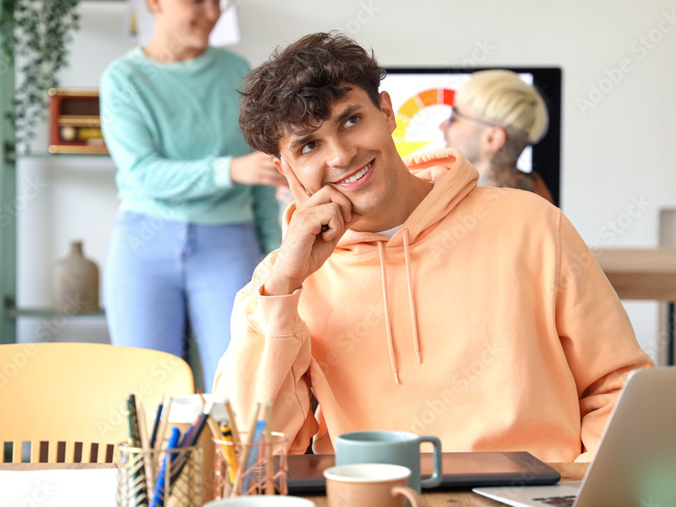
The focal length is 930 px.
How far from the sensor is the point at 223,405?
818 mm

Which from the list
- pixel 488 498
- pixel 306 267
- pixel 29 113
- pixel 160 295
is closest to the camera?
pixel 488 498

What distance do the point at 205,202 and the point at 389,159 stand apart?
39.1 inches

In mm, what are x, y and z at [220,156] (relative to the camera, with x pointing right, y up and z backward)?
(-296, 246, -2355)

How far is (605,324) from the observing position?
4.26ft

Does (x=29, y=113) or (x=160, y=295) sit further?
(x=29, y=113)

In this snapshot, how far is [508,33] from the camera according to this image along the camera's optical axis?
12.9ft

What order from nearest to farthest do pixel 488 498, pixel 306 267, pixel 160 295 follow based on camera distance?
1. pixel 488 498
2. pixel 306 267
3. pixel 160 295

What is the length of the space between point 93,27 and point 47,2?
342mm

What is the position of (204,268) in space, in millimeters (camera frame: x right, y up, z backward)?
(-324, -35, -2272)

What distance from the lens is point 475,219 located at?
139 cm

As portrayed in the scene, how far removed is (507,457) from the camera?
1.04 meters

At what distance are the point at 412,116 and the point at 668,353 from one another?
1.76m

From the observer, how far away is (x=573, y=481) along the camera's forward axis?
0.96 m

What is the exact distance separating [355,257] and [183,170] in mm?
924

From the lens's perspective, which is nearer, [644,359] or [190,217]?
[644,359]

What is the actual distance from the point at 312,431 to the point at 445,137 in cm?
148

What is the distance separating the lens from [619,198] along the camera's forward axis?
3958 mm

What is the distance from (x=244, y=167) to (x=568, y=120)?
2219mm

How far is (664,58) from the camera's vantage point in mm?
3892

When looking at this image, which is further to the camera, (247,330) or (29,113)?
(29,113)

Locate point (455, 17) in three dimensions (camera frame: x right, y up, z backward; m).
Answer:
(0.50, 1.01, -3.94)

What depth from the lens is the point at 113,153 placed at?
7.66ft
